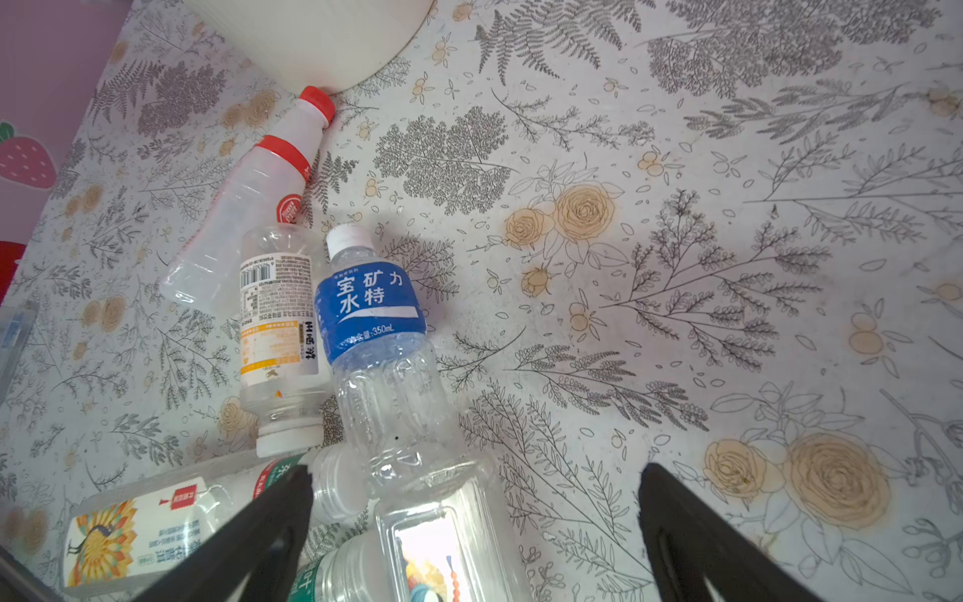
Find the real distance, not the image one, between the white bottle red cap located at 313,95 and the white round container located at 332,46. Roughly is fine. Approx. 4 centimetres
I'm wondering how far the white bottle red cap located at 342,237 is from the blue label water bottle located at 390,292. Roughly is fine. Approx. 6 centimetres
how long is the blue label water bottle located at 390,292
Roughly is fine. Approx. 16 centimetres
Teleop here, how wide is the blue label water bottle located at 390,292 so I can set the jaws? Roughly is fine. Approx. 6 centimetres
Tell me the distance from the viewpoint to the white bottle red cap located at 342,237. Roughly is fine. Approx. 23 centimetres
